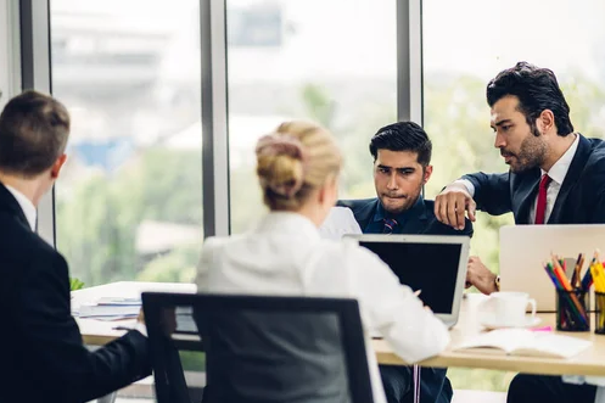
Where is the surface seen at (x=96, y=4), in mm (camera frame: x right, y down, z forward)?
(-988, -947, 4663)

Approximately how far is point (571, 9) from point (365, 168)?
108cm

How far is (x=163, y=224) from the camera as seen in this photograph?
463 centimetres

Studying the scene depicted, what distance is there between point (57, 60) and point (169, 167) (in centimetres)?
81

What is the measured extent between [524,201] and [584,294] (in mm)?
995

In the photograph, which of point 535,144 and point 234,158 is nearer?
point 535,144

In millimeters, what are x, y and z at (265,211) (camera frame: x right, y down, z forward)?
(-75, 20, 2007)

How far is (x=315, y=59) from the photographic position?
4308 millimetres

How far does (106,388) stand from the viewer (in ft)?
7.14

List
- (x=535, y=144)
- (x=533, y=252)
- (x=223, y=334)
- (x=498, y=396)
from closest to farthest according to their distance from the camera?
1. (x=223, y=334)
2. (x=533, y=252)
3. (x=535, y=144)
4. (x=498, y=396)

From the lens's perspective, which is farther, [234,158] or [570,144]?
[234,158]

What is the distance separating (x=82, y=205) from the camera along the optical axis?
476cm

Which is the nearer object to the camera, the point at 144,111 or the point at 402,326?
the point at 402,326

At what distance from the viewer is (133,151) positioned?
15.2ft

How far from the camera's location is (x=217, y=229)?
4.46m

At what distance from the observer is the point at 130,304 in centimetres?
298

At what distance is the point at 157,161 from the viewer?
15.0ft

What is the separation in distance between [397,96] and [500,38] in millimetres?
500

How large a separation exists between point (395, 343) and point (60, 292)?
73 cm

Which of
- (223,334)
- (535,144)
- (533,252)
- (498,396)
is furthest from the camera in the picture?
(498,396)

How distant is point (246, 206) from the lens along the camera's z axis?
4517mm

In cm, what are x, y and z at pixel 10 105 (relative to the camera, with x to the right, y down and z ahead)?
(-66, -22, 220)

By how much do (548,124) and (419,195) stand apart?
514mm
